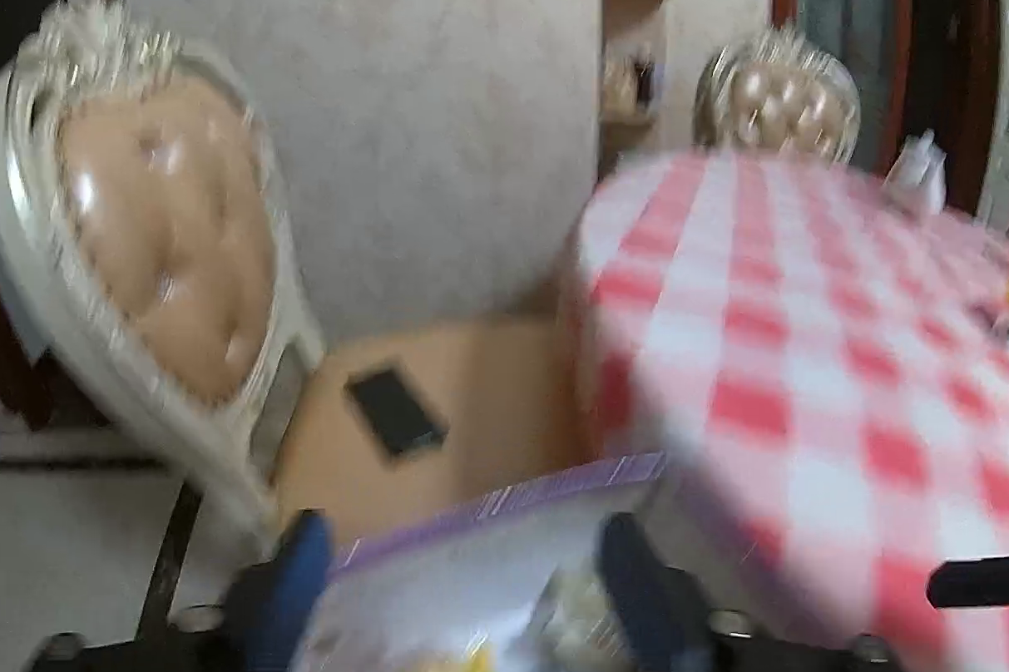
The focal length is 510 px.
[request] I need the width of the dark phone seen at (x=398, y=411). Report lengths in inches. Format: JSON
[reply] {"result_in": 2.8}
[request] How far is the dark phone seen at (x=398, y=411) from me, looking through this camera? Report lengths in inches. Format: JSON
[reply] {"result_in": 25.0}
